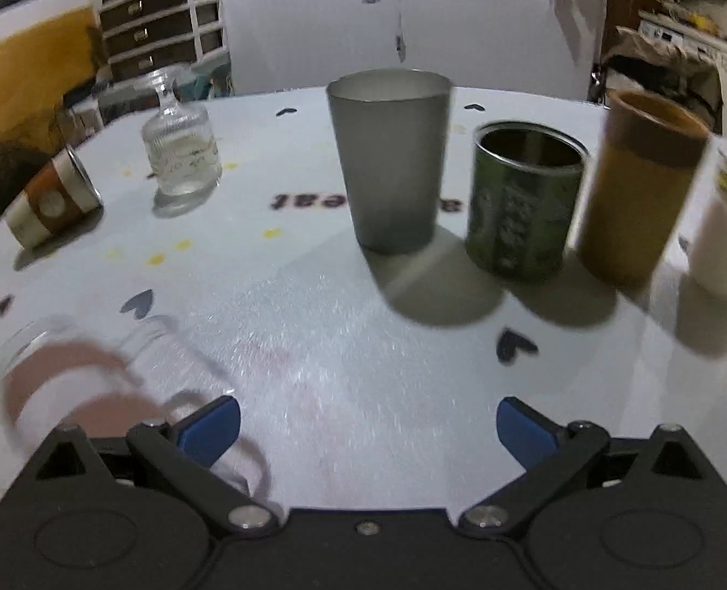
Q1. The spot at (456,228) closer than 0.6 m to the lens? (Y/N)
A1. Y.

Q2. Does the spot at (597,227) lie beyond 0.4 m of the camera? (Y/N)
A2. N.

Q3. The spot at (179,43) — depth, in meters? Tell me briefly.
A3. 0.876 m or so.

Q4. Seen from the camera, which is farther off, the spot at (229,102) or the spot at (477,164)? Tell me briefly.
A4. My answer is the spot at (229,102).

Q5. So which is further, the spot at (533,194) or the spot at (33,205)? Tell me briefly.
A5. The more distant is the spot at (33,205).

